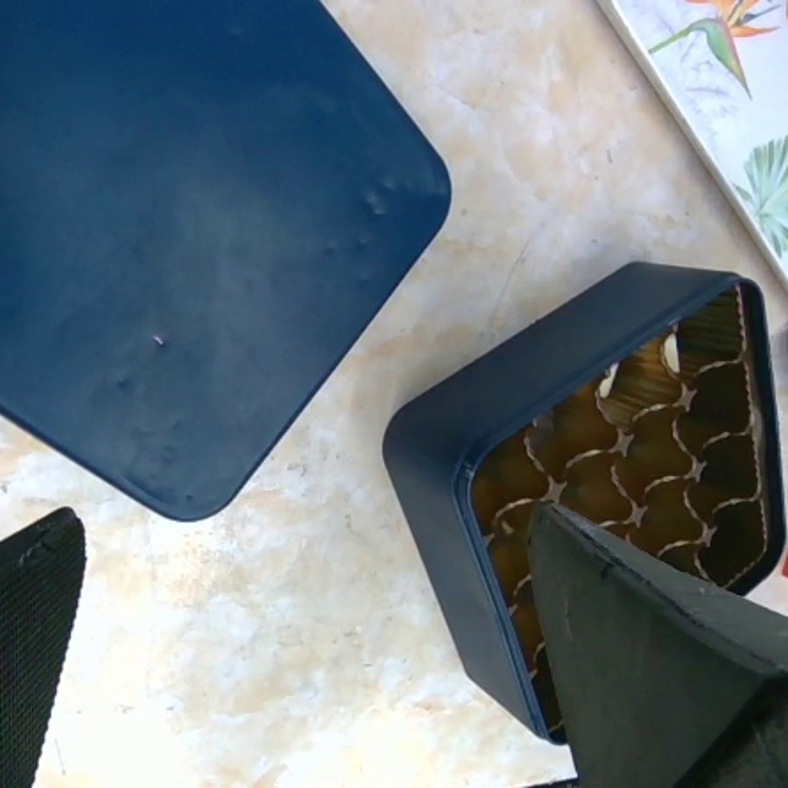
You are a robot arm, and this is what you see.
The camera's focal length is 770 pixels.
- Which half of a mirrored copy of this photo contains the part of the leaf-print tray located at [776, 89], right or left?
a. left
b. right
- a.
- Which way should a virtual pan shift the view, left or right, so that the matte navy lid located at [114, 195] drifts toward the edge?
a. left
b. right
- b.
